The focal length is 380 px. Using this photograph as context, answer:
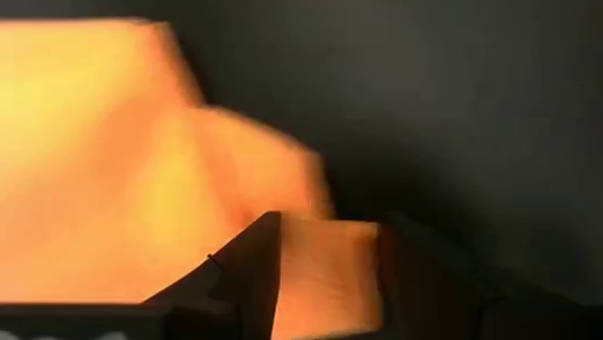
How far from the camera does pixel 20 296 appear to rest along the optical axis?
0.453 feet

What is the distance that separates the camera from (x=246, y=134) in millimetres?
126

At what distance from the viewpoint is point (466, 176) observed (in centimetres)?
11.8

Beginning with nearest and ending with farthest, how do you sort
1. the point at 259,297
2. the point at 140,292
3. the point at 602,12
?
the point at 259,297 → the point at 602,12 → the point at 140,292

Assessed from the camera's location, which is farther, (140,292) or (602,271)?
(140,292)

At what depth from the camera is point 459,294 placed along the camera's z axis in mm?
65

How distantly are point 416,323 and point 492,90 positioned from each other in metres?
0.075

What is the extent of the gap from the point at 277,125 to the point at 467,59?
0.065 meters

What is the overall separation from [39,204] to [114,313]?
131 mm

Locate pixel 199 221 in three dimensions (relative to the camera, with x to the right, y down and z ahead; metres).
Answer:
(-0.036, 0.018, 0.130)

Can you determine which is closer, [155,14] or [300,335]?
[300,335]

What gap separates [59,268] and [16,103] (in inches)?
2.56

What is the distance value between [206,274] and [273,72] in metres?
0.084

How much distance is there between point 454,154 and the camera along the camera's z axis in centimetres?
11.9

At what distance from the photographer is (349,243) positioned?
0.118 m

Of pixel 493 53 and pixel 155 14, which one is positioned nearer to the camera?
pixel 493 53

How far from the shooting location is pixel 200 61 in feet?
0.453

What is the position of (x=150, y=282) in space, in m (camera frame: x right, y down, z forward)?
(-0.054, 0.040, 0.132)

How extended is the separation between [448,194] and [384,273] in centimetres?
3.6

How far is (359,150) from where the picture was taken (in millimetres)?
125

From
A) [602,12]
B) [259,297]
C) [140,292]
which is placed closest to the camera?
[259,297]

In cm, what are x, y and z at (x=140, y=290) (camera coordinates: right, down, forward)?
(-5.8, 4.3, 13.3)

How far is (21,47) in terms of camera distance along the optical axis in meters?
0.140
